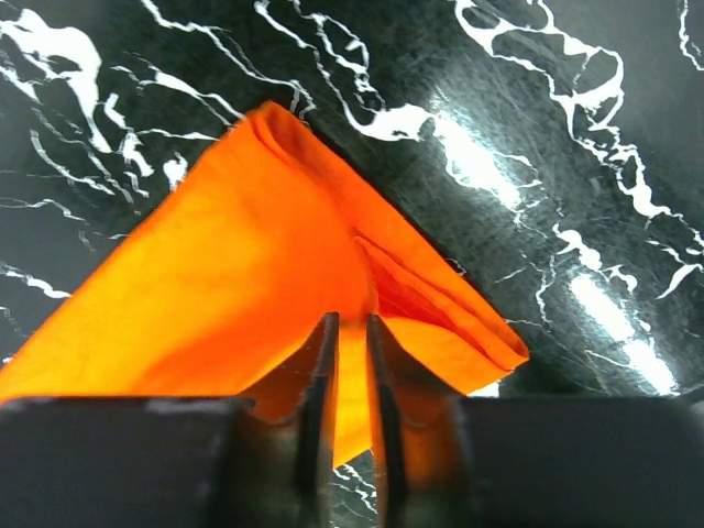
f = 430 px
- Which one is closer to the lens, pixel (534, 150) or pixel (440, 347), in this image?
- Pixel (534, 150) is nearer.
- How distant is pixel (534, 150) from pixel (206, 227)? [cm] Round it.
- Roughly 15 centimeters.
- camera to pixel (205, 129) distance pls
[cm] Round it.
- 19 centimeters or so.
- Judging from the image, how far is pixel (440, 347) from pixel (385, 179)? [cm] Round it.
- Best guess: 9 centimeters.
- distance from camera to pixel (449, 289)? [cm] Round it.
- Roughly 22 centimeters.
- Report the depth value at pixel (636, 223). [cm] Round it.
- Maybe 20 centimeters.
